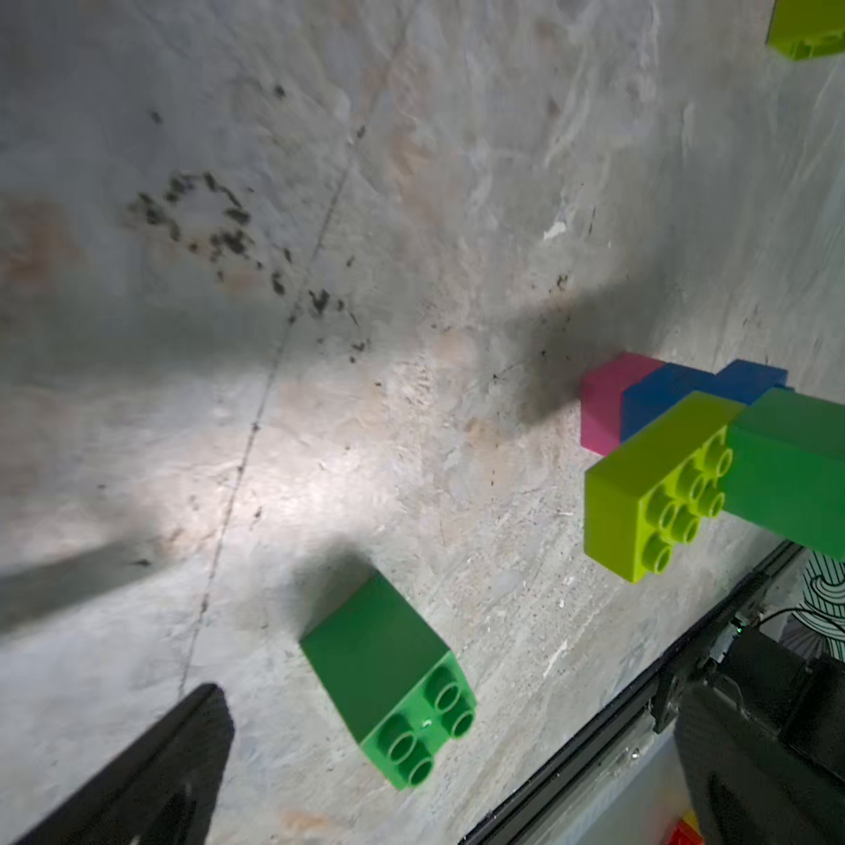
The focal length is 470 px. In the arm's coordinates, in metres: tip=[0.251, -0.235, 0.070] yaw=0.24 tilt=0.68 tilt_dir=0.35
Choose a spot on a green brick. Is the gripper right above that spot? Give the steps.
Green brick: at (388, 670)
Going straight down, the gripper lands at: (322, 546)
Offset right in the picture ≈ 0.004 m
Offset up in the picture ≈ -0.026 m
Picture right, in the arm's axes = (cos(yaw), sin(yaw)) = (cos(0.24), sin(0.24)) = (0.971, 0.238)
Picture up, in the arm's axes = (-sin(yaw), cos(yaw)) = (-0.238, 0.971)
Move = offset right · picture right + offset up · picture up = 0.004 · (0.971, 0.238) + (-0.026) · (-0.238, 0.971) = (0.010, -0.024) m
Target = tip + move = (0.251, -0.235) + (0.010, -0.024) = (0.261, -0.259) m
Distance to move = √(0.010² + (-0.024)²) = 0.026 m
Lined up (within 0.02 m)? 0.026 ≥ 0.02, so no
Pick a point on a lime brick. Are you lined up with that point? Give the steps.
Lime brick: at (651, 488)
Going straight down, the gripper lands at: (322, 546)
Offset right in the picture ≈ 0.072 m
Offset up in the picture ≈ 0.018 m
Picture right, in the arm's axes = (cos(yaw), sin(yaw)) = (cos(0.24), sin(0.24)) = (0.971, 0.238)
Picture up, in the arm's axes = (-sin(yaw), cos(yaw)) = (-0.238, 0.971)
Move = offset right · picture right + offset up · picture up = 0.072 · (0.971, 0.238) + 0.018 · (-0.238, 0.971) = (0.066, 0.035) m
Target = tip + move = (0.251, -0.235) + (0.066, 0.035) = (0.317, -0.200) m
Distance to move = √(0.066² + 0.035²) = 0.075 m
Lined up (within 0.02 m)? 0.075 ≥ 0.02, so no
